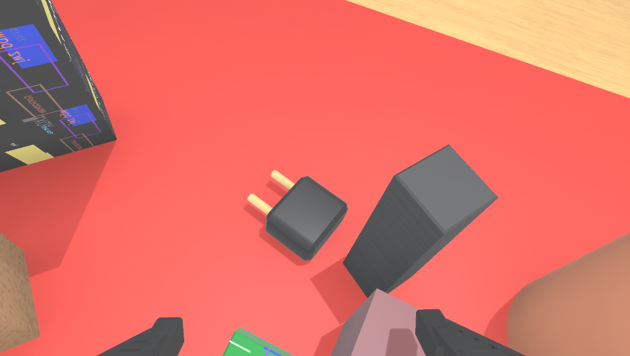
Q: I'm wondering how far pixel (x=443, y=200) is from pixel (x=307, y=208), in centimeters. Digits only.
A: 8.5
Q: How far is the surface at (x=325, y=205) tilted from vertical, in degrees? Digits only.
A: 90
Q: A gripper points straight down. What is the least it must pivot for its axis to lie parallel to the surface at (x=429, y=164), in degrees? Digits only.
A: 90
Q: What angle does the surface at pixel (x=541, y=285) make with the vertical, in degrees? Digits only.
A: 0
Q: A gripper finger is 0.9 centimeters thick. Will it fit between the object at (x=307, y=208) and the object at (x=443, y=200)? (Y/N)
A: Y.
